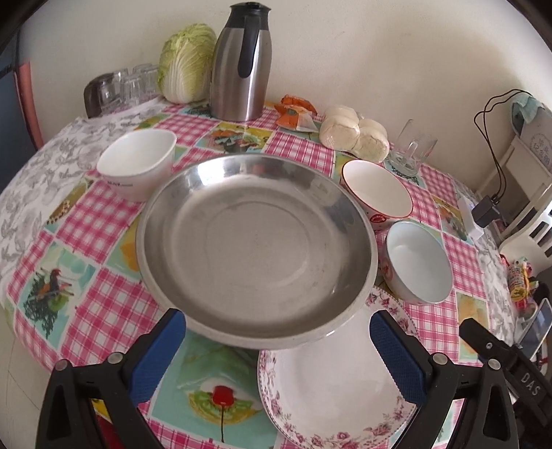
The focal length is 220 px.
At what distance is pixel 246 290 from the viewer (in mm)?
197

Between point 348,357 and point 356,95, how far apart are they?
60.7 cm

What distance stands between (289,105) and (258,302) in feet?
1.42

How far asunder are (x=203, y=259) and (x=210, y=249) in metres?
0.01

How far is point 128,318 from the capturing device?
17.6 centimetres

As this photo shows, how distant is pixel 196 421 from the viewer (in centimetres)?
13.0

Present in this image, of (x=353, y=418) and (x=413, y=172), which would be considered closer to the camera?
(x=353, y=418)

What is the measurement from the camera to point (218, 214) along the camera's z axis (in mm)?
247

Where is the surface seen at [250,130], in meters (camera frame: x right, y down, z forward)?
(-0.051, -0.194, 0.431)

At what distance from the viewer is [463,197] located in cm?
42.5

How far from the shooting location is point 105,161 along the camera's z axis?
0.23m

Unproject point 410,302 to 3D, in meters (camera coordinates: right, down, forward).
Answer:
(0.151, 0.084, 0.207)

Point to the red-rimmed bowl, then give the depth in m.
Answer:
(376, 195), 0.337 m

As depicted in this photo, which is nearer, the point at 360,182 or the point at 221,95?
the point at 360,182

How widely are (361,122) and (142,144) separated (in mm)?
425

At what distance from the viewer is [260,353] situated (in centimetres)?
16.0

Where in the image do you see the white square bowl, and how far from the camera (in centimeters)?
[138, 162], 30.2 centimeters

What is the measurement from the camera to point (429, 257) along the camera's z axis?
0.834 ft

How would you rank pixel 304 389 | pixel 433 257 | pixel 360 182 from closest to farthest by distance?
1. pixel 304 389
2. pixel 433 257
3. pixel 360 182

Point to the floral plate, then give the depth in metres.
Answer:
[338, 395], 0.164 metres
